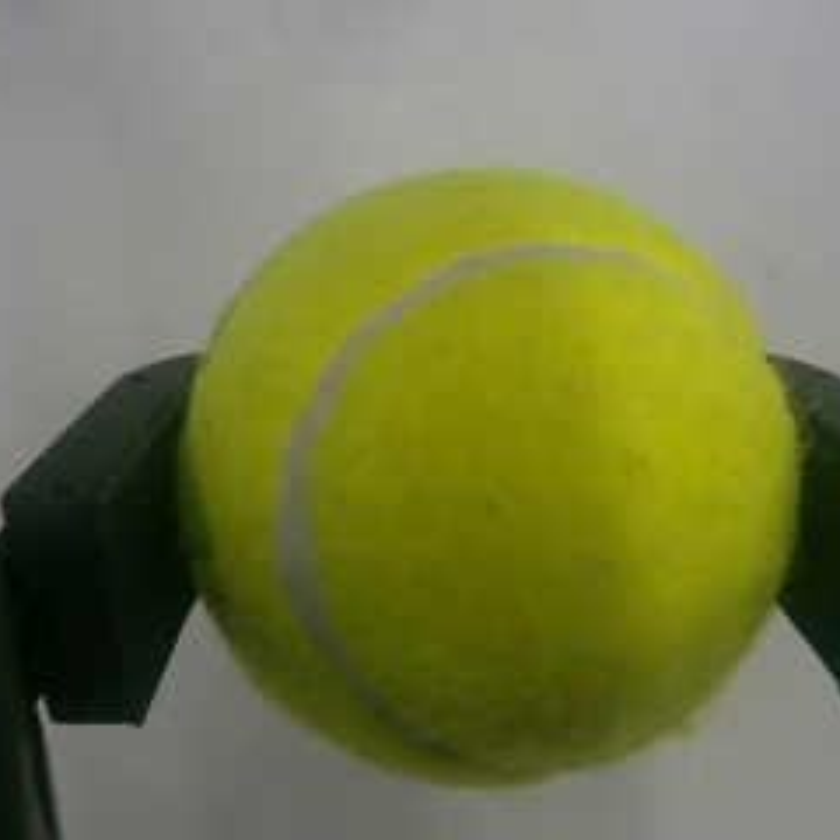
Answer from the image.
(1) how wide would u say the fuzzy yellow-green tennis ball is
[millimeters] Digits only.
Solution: 65
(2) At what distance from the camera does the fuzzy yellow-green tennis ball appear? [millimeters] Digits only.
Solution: 66
